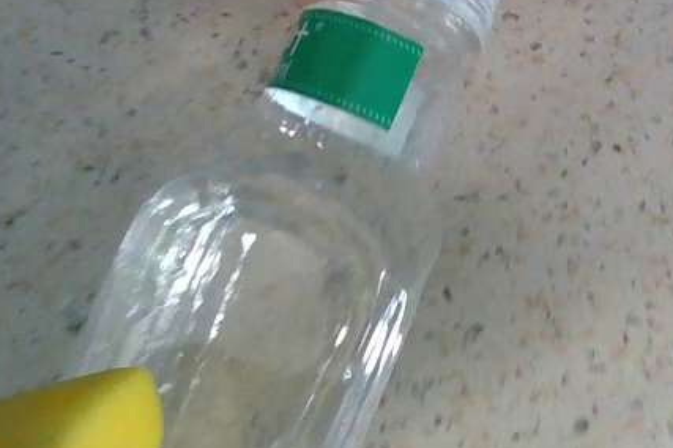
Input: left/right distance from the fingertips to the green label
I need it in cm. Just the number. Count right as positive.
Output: -1.6
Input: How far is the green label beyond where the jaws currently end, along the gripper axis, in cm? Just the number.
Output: 5.2
